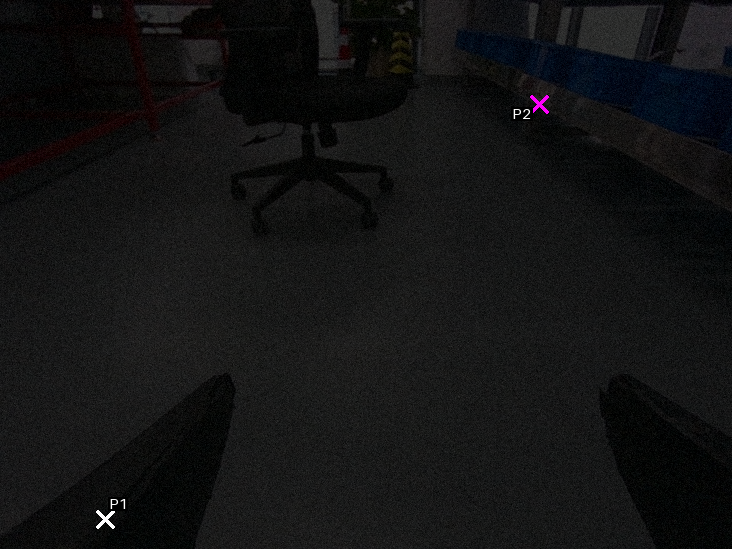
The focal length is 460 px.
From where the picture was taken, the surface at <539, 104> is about 2055 millimetres away.
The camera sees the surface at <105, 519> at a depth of 64 millimetres.
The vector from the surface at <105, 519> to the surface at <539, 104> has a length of 2299 millimetres.
